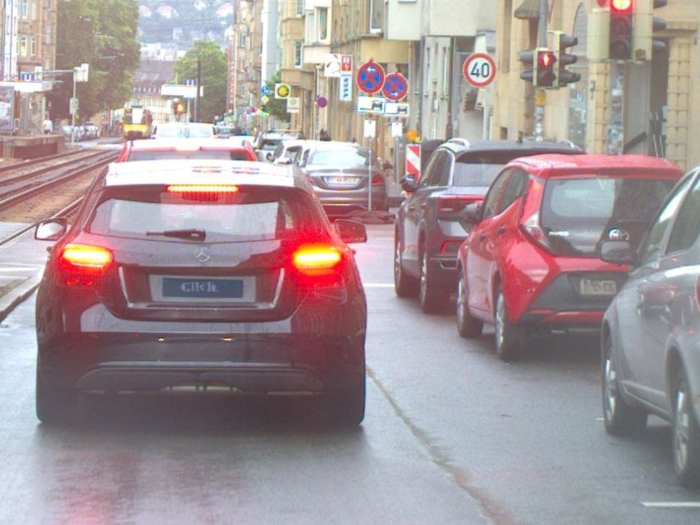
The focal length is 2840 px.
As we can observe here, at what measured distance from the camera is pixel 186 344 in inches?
570

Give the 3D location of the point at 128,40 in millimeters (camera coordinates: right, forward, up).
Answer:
(-1139, 14571, 1133)

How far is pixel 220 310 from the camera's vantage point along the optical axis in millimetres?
14557

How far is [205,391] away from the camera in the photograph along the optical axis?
14.7m

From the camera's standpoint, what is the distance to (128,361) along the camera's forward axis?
1452 centimetres

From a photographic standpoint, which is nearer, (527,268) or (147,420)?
(147,420)

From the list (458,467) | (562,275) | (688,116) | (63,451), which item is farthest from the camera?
(688,116)

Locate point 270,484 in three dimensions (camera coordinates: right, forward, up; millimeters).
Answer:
(-346, 12361, -959)

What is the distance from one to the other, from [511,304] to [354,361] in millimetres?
5975

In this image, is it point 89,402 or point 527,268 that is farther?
point 527,268

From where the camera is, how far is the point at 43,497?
1202 centimetres

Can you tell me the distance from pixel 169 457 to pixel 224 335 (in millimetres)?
854

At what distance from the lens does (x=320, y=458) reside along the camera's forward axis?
1435 centimetres

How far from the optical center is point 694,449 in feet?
40.8

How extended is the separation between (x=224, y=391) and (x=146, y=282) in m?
0.69

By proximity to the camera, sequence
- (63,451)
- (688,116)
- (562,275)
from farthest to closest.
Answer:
1. (688,116)
2. (562,275)
3. (63,451)

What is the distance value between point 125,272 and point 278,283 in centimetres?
78

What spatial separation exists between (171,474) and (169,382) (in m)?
1.75

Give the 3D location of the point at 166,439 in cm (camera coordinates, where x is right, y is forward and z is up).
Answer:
(-93, 1443, -89)

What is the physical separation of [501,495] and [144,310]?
9.22 ft

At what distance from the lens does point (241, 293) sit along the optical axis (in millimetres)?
14584

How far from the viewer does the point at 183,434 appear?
14.6 meters

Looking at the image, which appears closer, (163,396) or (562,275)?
(163,396)
